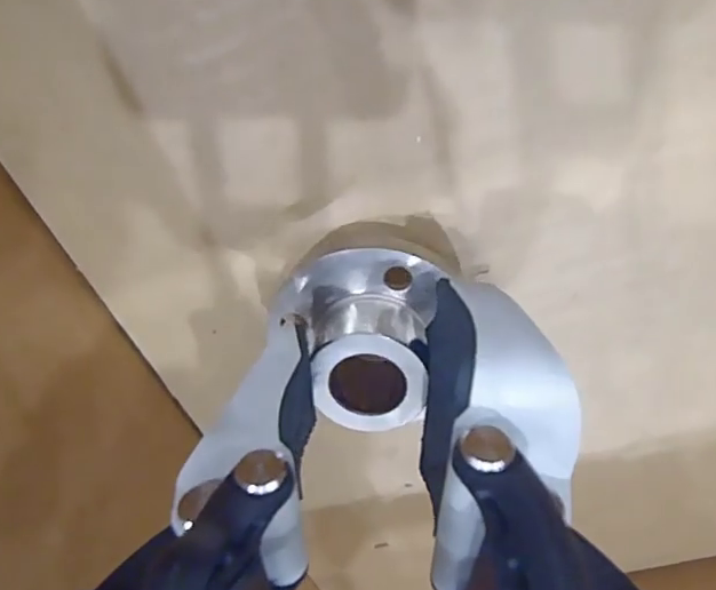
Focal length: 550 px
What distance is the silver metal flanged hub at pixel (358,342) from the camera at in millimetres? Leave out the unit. 118
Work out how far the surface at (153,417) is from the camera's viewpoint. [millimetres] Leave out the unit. 170
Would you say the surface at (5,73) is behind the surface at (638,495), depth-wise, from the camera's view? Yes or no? No
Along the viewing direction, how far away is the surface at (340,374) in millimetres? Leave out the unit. 126
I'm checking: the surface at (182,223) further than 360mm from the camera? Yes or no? No
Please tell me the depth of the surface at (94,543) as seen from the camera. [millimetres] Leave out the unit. 139
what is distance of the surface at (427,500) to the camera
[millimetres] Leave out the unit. 198
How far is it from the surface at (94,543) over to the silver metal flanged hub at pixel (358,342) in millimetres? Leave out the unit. 90
